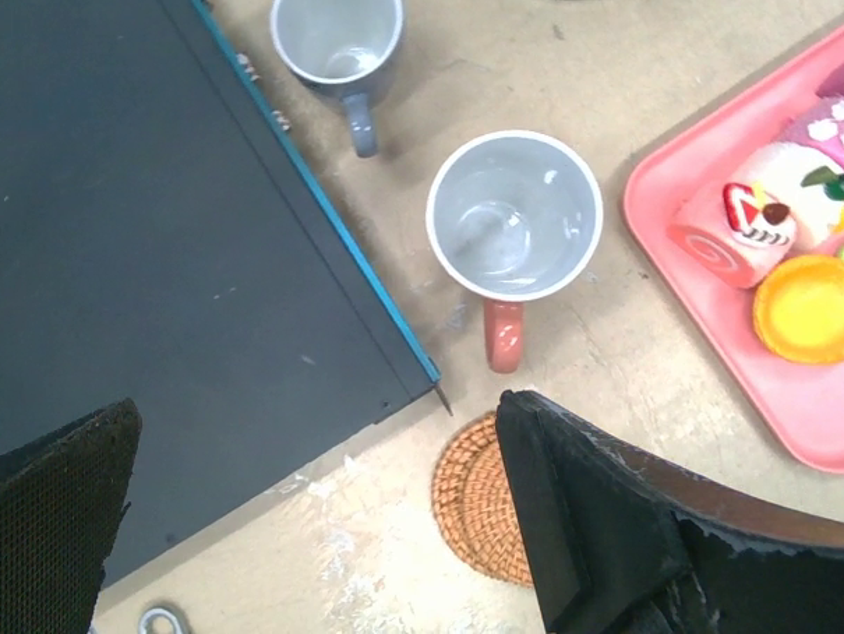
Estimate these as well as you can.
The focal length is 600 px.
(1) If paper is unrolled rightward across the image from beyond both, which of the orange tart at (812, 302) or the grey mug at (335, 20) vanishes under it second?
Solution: the orange tart
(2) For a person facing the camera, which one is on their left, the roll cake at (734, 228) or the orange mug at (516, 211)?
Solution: the roll cake
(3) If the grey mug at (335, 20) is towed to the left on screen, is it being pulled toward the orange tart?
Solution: no
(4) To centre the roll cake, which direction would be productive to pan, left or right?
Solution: right
